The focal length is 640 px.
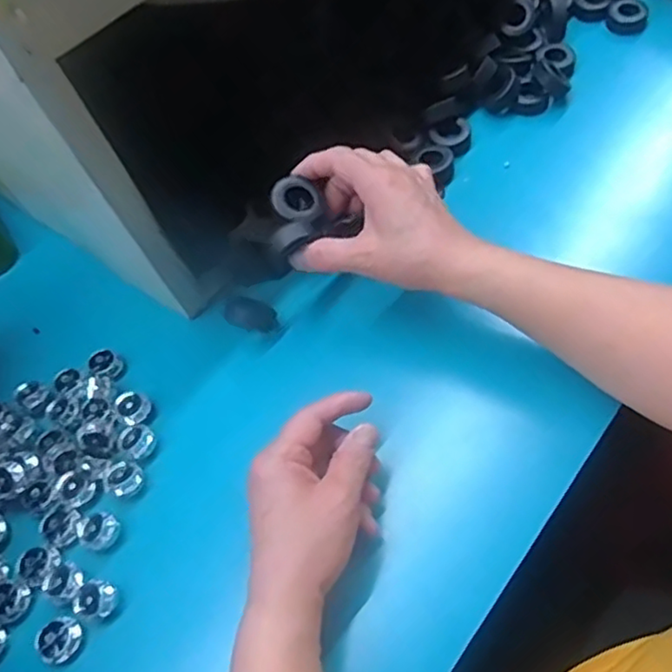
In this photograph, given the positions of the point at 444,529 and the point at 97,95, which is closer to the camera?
the point at 444,529

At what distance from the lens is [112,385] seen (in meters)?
0.478

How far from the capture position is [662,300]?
34.3cm

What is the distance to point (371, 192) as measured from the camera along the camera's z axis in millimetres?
426

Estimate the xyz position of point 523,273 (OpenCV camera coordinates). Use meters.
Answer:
(0.116, -0.038, 0.385)

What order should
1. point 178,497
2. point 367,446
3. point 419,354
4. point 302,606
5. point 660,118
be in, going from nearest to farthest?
point 302,606 → point 367,446 → point 178,497 → point 419,354 → point 660,118

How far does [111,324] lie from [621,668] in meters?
0.456

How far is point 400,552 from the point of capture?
389mm

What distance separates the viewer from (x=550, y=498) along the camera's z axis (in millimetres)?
385

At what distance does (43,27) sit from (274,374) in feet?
0.832

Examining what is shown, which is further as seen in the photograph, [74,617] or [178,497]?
[178,497]

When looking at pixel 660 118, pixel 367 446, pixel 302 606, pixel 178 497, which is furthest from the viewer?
pixel 660 118

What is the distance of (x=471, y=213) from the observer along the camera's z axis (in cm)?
52.8

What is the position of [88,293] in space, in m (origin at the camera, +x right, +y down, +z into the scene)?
(-0.198, -0.032, 0.551)

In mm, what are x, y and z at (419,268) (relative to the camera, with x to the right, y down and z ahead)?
(55, -42, 406)

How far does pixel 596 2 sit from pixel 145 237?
0.500m

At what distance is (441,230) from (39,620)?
1.137ft

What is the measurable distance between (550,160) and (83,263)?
0.410 metres

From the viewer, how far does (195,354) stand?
19.61 inches

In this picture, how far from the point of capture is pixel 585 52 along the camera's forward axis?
0.599 m

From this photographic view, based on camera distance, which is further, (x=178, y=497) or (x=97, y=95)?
(x=97, y=95)

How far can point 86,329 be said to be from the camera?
52.7 cm

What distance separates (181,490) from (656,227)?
41.1cm
